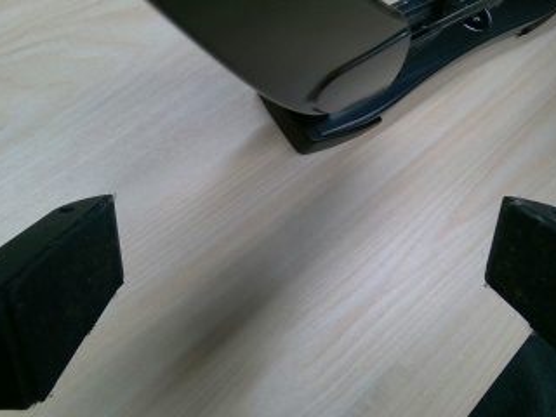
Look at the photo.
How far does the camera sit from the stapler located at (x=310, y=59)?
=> Around 9.6 centimeters.
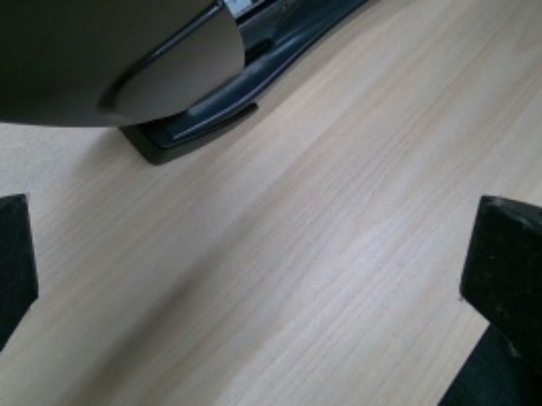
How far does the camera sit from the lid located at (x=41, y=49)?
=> Around 6.6 centimeters.
